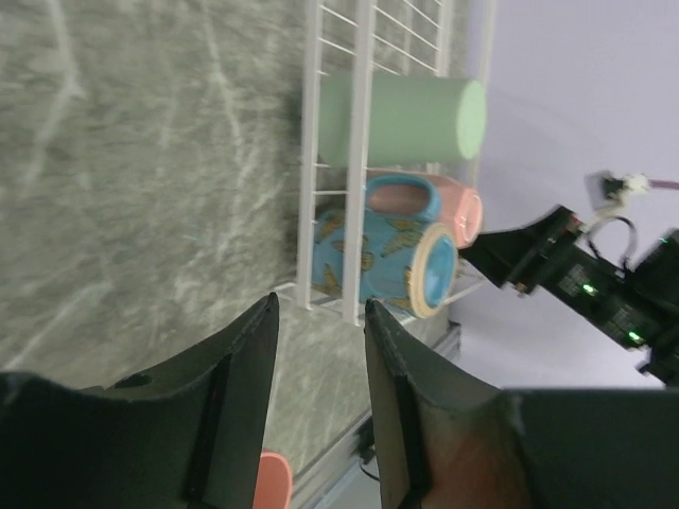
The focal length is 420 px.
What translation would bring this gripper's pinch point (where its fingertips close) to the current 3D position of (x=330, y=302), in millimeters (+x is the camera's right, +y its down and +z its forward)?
(-1, 26, 252)

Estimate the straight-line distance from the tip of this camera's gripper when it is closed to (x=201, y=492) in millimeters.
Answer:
81

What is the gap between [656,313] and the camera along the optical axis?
1.273 ft

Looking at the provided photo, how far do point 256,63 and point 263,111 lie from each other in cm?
4.1

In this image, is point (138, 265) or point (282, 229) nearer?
point (138, 265)

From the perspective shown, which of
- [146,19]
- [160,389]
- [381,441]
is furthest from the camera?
[146,19]

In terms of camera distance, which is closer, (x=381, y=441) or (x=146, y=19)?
(x=381, y=441)

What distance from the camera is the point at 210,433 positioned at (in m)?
0.074

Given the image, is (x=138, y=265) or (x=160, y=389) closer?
(x=160, y=389)

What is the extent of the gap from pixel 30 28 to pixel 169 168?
11.2 centimetres

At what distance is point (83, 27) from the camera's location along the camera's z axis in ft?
0.828

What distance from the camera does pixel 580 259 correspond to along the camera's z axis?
0.418m

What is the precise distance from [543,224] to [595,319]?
111 mm

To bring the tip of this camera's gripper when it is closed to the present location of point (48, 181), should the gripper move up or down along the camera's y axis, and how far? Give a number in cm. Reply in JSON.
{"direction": "up", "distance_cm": 6.4}

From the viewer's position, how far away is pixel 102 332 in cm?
29.3

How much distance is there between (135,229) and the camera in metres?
0.300

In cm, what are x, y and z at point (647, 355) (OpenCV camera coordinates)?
(29.8, 9.5, 39.5)

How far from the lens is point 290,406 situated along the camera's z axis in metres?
0.483

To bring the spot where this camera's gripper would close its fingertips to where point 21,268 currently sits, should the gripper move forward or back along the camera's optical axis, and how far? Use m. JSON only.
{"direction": "forward", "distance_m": 0.099}

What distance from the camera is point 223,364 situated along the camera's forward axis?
0.086m

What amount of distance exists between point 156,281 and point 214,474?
0.890 ft

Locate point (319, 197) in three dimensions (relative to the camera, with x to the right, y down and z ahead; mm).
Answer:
(-20, -65, 456)

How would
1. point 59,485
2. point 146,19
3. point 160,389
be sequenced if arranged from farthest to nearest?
1. point 146,19
2. point 160,389
3. point 59,485

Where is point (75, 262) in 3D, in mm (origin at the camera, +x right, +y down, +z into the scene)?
(-173, 3, 272)

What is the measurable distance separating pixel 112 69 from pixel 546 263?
0.408 metres

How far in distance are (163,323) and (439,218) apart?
0.840ft

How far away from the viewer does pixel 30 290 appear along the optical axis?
25.4 centimetres
